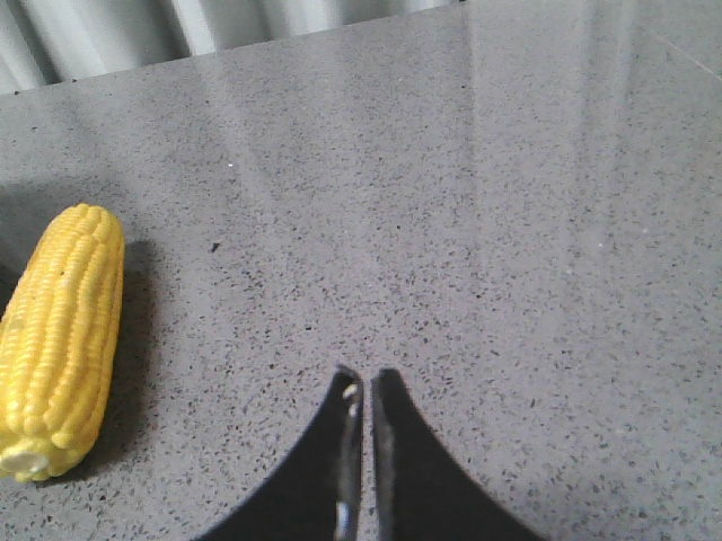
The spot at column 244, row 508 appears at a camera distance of 3 inches.
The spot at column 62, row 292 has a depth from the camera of 10 inches.
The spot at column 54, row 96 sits 23 inches from the camera.
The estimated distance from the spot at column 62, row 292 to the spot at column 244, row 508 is 9 inches.
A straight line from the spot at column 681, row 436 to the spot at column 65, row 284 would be 11 inches long.
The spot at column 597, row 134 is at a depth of 15 inches.
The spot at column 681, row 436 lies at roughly 8 inches from the camera.
